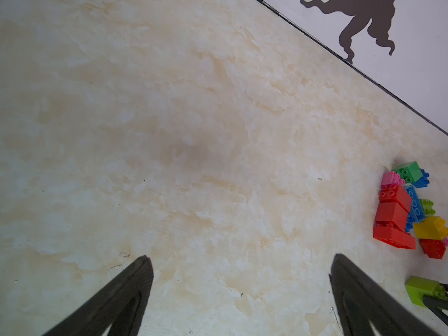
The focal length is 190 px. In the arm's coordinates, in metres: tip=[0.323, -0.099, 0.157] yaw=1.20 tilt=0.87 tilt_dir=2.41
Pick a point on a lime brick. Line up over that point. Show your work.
Lime brick: at (419, 289)
Spot straight below the gripper: (192, 245)
Error right in the picture ~ 0.385 m
Error up in the picture ~ -0.078 m
Picture right, in the arm's axes = (cos(yaw), sin(yaw)) = (cos(1.20), sin(1.20)) = (0.362, 0.932)
Picture up, in the arm's axes = (-sin(yaw), cos(yaw)) = (-0.932, 0.362)
Move = error right * picture right + error up * picture up = 0.385 * (0.362, 0.932) + (-0.078) * (-0.932, 0.362) = (0.212, 0.331) m
Goal = tip + move = (0.323, -0.099) + (0.212, 0.331) = (0.535, 0.232) m
Length of the move = sqrt(0.212**2 + 0.331**2) = 0.393 m
Lined up to begin with (within 0.02 m)? 0.393 >= 0.02, so no
